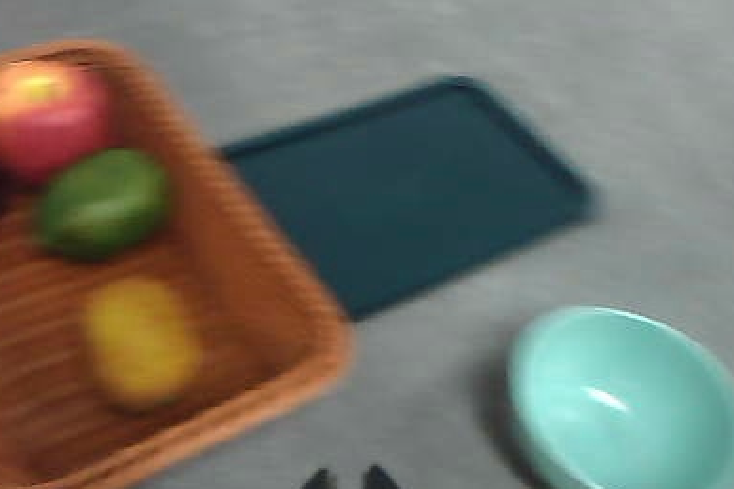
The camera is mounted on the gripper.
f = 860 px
If the camera had to dodge the bowl @ (637,427), which way should it dodge, left or right? Answer: left
Which half of the picture (left or right) would you mask so that the red fruit @ (42,113) disappears? Answer: left
